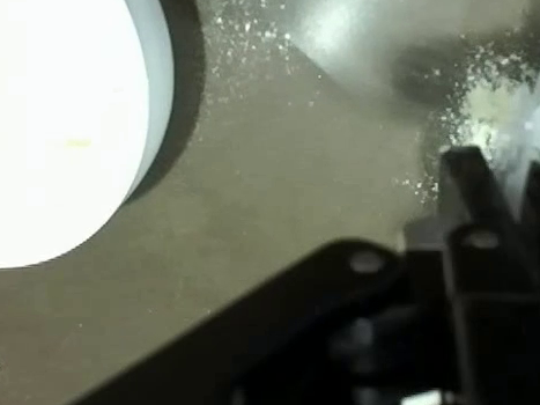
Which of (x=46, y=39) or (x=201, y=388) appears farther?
(x=46, y=39)

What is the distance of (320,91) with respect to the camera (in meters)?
0.360

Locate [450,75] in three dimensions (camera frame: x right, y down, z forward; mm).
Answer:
(74, -52, 340)

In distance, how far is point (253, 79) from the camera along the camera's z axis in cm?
36.7

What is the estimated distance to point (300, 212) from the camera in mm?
388

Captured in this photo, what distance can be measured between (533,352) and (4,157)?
0.301 m

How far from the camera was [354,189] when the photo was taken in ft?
1.231

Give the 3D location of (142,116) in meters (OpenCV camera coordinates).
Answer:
(-0.046, -0.032, 0.313)

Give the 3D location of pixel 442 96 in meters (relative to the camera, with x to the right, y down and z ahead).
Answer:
(0.072, -0.044, 0.345)

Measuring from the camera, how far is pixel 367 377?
124mm

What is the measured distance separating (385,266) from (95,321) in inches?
13.73

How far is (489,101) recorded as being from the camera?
340mm

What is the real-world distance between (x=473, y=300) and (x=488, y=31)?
0.809 feet

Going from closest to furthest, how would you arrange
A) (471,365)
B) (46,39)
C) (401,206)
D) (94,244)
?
(471,365), (46,39), (401,206), (94,244)

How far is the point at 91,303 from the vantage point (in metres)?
0.445

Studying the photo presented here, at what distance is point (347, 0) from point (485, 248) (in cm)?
23.4

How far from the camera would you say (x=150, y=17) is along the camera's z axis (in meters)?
0.316

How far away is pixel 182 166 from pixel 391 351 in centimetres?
28.2

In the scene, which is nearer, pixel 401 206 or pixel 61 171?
pixel 61 171

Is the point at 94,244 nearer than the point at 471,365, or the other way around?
the point at 471,365

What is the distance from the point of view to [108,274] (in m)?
0.434

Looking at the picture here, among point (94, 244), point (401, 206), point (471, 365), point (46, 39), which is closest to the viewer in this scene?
point (471, 365)

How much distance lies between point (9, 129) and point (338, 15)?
0.467ft
